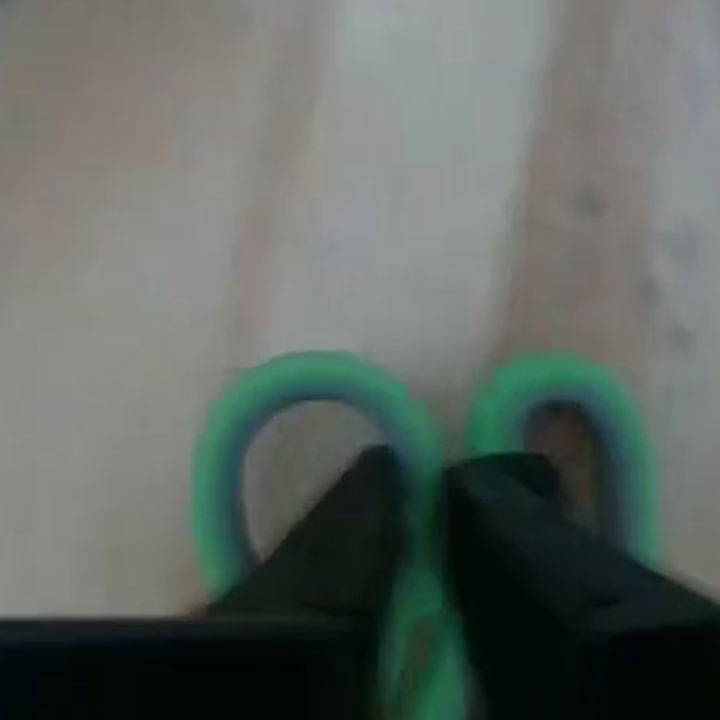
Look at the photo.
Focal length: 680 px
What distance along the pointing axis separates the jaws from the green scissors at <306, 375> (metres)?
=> 0.012
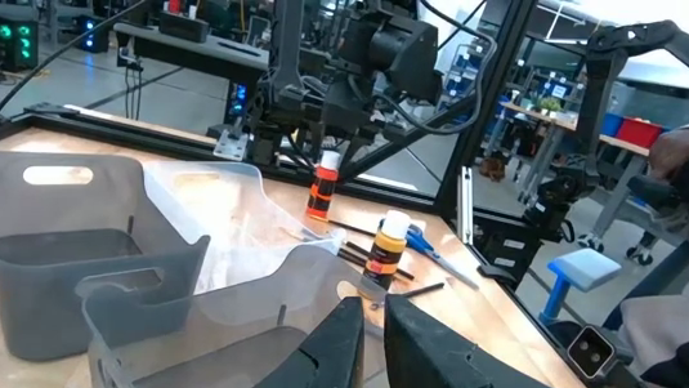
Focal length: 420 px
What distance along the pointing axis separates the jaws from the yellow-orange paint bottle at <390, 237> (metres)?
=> 0.322
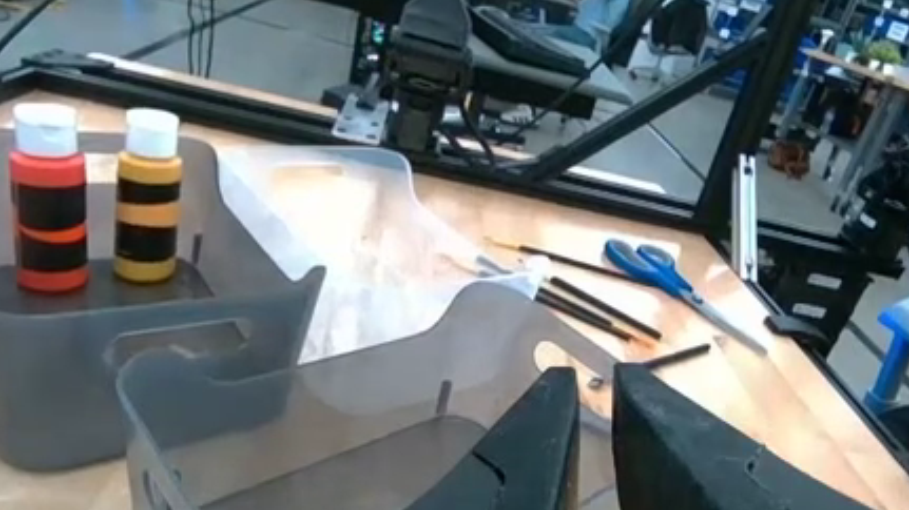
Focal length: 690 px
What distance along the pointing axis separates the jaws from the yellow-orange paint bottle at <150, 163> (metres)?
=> 0.296
